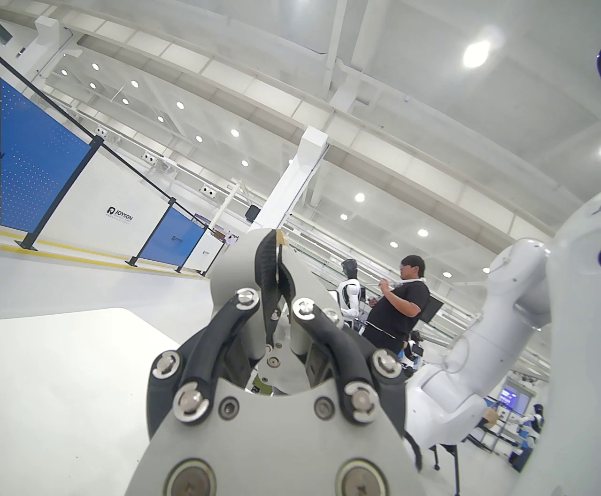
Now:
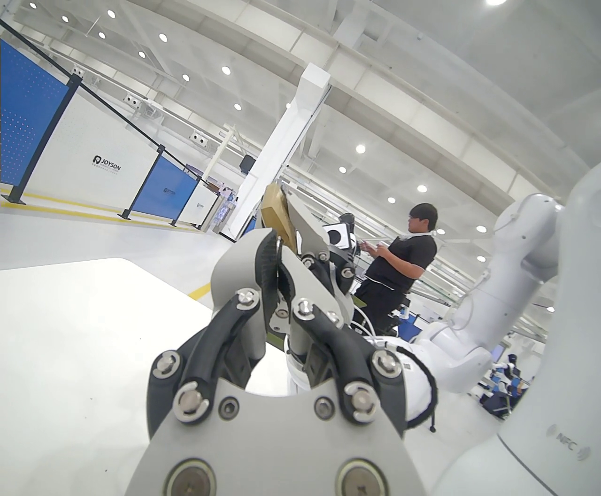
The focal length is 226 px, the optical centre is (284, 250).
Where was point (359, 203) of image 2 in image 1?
[362, 248]
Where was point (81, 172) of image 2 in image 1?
[95, 221]
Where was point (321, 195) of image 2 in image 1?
[324, 241]
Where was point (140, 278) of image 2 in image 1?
[138, 329]
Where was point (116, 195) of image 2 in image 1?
[125, 243]
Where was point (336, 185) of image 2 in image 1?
[339, 231]
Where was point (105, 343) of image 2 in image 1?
[96, 399]
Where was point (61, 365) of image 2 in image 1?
[51, 420]
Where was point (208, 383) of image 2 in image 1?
on the gripper
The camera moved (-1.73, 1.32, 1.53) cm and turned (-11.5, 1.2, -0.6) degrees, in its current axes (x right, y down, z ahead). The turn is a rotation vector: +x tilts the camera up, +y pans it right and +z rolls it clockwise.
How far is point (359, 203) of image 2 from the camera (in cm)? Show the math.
In image 1: (362, 248)
Lens distortion: small
Without the rotation = (362, 248) rotated by (11.5, -1.2, 0.6) degrees = (359, 203)
Disparity in x = 359 - 359 = 0 px, too small to triangulate
Depth ≈ 709.3 cm
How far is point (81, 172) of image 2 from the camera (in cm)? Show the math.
In image 1: (95, 221)
Lens distortion: too large to triangulate
Depth ≈ 234.0 cm
